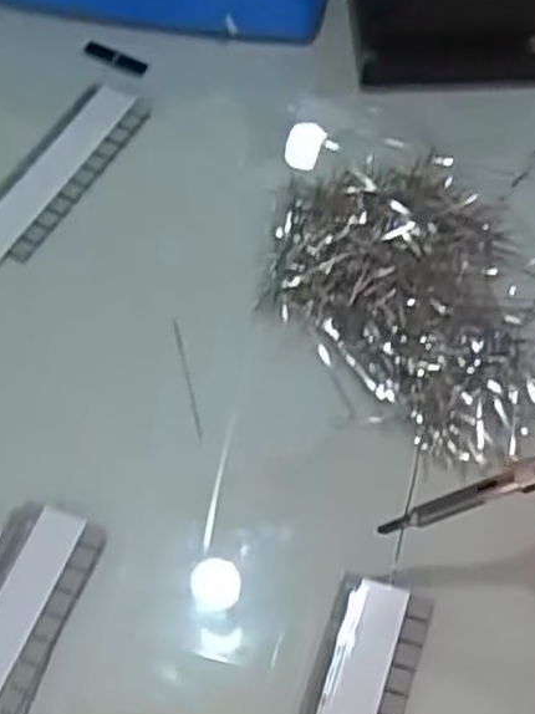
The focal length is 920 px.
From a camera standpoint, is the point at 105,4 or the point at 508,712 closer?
the point at 508,712

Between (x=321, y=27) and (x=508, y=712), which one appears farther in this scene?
(x=321, y=27)

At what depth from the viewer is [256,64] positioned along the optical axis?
0.53 m

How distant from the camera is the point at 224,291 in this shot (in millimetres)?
457

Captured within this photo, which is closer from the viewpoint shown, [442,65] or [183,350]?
[183,350]

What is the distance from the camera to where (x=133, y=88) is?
1.683 ft

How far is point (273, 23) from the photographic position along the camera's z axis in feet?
1.76

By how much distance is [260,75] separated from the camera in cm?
53.0

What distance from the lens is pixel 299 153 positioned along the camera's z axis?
0.49 m

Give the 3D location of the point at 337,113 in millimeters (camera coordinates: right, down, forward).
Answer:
(37, -128, 509)

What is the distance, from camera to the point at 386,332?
0.44m

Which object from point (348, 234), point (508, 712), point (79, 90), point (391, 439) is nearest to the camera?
point (508, 712)

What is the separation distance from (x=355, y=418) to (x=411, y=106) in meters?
0.20

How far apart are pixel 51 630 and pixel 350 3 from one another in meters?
0.38

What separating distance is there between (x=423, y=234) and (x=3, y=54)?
25.8 centimetres

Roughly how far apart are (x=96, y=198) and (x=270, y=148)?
0.10 metres

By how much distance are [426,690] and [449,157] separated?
28.3 centimetres

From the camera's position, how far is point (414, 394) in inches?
16.74

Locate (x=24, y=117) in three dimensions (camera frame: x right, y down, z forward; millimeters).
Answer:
(-132, -128, 511)

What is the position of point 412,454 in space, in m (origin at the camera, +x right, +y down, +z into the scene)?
(0.066, 0.045, 0.416)

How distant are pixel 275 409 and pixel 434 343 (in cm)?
8.2

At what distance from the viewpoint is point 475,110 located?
51.9 cm

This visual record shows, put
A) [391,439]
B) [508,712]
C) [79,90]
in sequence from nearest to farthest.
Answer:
[508,712]
[391,439]
[79,90]
